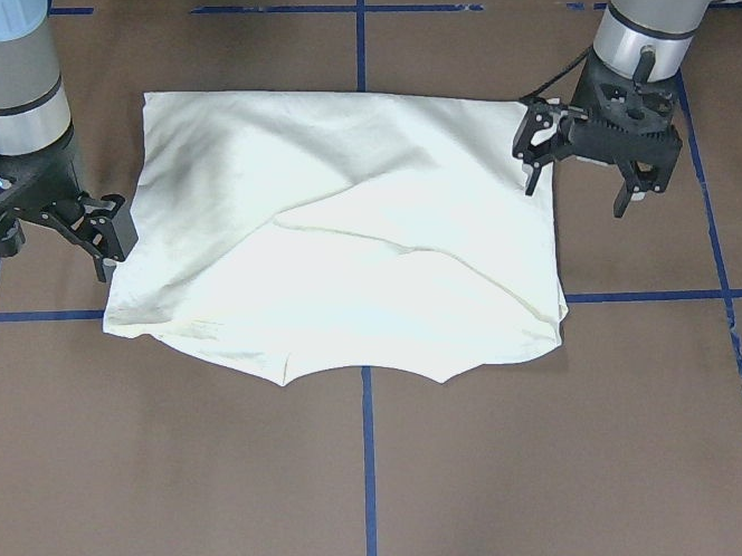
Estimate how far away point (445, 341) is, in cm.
81.2
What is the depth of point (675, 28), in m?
0.604
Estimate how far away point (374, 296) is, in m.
0.834
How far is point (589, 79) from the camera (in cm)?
64.8
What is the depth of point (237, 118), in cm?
89.0
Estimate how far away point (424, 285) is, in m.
0.836
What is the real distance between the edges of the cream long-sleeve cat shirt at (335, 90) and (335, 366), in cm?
32.4
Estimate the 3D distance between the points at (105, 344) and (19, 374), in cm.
8.7
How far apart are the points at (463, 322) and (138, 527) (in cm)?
37.3
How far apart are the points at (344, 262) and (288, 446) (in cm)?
19.7
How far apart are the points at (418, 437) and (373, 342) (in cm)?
10.6
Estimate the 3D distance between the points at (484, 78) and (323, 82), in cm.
20.0
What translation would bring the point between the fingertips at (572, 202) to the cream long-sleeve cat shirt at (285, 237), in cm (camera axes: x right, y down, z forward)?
-29.9, 3.7, 5.2
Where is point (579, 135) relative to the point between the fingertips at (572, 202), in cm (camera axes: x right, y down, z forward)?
-0.7, -6.2, -6.7
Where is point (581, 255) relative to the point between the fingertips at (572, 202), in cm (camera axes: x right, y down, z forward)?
2.9, 5.9, 9.4
